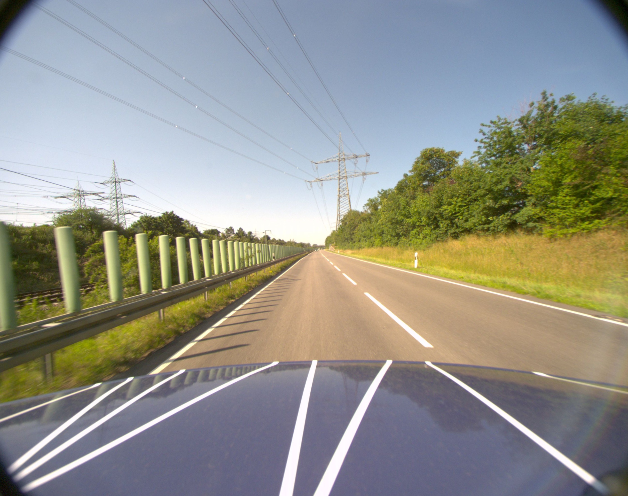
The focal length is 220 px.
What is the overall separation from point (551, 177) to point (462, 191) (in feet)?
27.0

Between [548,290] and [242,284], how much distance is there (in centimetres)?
1146

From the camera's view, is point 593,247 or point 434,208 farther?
point 434,208

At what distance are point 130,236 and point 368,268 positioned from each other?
51153 mm

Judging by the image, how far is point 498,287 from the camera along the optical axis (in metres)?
7.74

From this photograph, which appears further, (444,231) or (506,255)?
(444,231)

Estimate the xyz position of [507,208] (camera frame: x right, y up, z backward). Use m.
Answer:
(12.49, 2.71, -14.30)

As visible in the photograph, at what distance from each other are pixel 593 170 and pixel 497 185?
4.80 m

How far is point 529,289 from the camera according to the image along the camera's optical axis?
24.9 feet

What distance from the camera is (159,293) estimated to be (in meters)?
4.93

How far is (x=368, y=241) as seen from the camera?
4214cm

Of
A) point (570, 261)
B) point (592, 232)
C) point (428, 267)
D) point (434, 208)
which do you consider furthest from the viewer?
point (434, 208)

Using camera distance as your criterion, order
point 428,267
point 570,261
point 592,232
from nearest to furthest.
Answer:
point 570,261
point 592,232
point 428,267

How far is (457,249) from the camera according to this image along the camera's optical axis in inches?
616

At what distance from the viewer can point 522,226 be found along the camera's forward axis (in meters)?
14.0

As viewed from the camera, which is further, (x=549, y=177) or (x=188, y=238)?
(x=188, y=238)

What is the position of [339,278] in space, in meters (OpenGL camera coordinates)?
(1.34, -1.52, -12.14)

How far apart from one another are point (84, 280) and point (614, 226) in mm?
18043

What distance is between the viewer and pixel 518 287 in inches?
299

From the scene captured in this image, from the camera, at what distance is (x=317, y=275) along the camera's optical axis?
13.5 m

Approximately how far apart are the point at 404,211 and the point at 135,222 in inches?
2187

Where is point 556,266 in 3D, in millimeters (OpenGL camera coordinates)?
(9534, -627, -8727)

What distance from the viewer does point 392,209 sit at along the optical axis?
83.1 feet
